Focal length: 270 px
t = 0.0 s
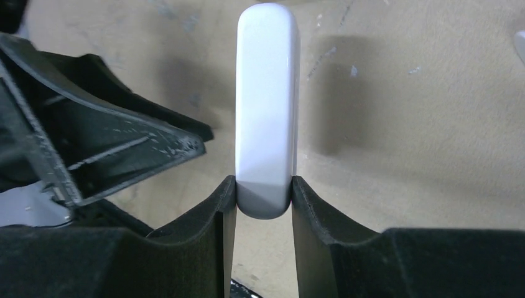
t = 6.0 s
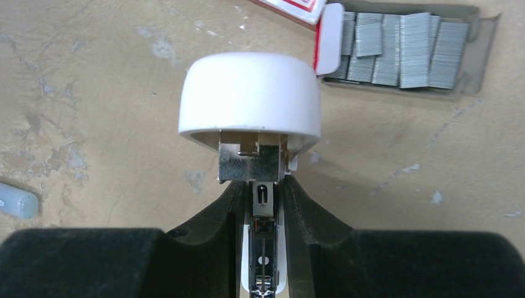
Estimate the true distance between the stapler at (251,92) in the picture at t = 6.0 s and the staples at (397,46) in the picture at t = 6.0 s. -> 9.1 cm.
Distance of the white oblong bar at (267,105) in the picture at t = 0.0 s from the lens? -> 12.7 cm.
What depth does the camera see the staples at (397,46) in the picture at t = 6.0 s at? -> 13.4 cm.
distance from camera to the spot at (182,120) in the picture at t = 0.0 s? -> 23.0 cm.
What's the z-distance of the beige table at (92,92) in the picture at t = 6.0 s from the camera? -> 20.5 cm.
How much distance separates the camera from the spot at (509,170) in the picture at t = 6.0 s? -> 13.6 cm.
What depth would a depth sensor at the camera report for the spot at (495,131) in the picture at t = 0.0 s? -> 15.0 cm.
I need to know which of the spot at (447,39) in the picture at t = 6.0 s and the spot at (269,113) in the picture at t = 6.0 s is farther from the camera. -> The spot at (447,39) in the picture at t = 6.0 s.
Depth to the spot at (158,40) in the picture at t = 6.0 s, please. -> 18.2 cm.
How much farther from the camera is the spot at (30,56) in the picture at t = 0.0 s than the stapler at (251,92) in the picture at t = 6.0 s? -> 6.3 cm.
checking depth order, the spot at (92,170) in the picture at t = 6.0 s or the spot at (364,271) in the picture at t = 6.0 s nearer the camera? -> The spot at (364,271) in the picture at t = 6.0 s.
